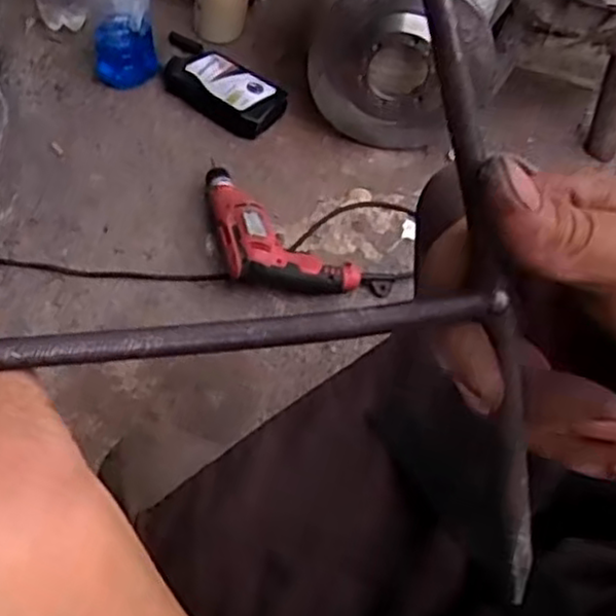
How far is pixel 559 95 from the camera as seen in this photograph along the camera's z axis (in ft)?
4.213

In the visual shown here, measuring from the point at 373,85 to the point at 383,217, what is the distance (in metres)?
0.221

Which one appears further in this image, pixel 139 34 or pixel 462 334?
pixel 139 34

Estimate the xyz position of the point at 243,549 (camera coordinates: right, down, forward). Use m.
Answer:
(-0.050, 0.177, 0.557)

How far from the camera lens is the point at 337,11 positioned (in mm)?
1148

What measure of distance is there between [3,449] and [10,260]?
3.216ft

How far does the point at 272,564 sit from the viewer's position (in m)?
0.556

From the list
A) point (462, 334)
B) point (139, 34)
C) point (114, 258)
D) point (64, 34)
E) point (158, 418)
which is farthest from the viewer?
point (64, 34)

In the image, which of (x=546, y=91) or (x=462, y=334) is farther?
(x=546, y=91)

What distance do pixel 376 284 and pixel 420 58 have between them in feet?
1.204

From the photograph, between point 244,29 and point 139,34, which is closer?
point 139,34

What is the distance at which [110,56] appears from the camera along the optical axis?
4.094 ft

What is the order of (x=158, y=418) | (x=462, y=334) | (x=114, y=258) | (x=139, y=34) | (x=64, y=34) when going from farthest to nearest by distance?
1. (x=64, y=34)
2. (x=139, y=34)
3. (x=114, y=258)
4. (x=158, y=418)
5. (x=462, y=334)

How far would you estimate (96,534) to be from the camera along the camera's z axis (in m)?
0.184

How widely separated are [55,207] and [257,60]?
0.545 m

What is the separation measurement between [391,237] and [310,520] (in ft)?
2.213

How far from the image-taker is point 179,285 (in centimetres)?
108.2

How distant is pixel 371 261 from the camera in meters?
1.146

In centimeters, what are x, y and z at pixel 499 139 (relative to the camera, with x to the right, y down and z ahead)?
(31.4, -28.8, 131.5)

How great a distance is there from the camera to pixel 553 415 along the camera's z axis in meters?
0.234

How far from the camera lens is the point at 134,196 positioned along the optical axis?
1169 mm

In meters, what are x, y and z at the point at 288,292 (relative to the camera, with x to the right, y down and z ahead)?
(-0.033, -0.023, 1.082)

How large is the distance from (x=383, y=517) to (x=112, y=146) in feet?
2.812
